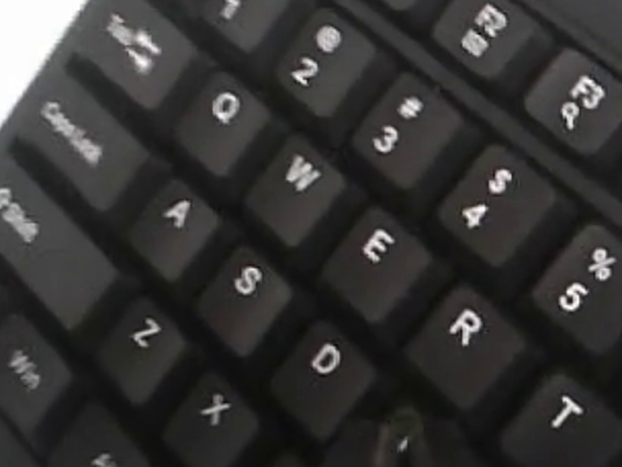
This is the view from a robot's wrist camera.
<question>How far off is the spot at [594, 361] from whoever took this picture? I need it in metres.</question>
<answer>0.139 metres</answer>
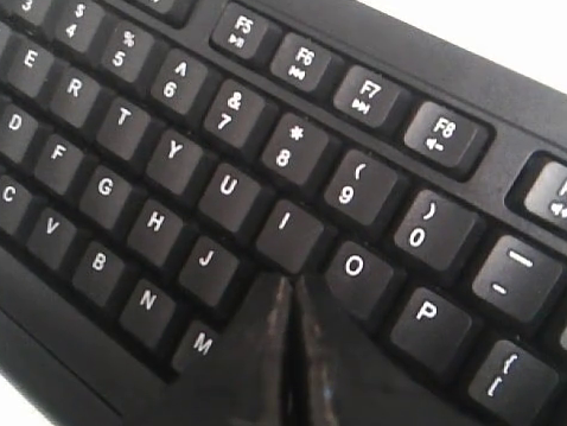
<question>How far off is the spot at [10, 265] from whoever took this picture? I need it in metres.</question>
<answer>0.176 metres</answer>
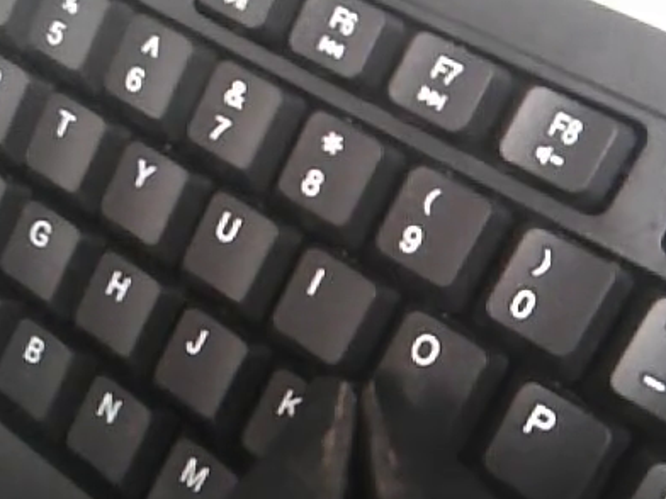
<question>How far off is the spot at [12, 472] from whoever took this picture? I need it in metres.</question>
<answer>0.154 metres</answer>
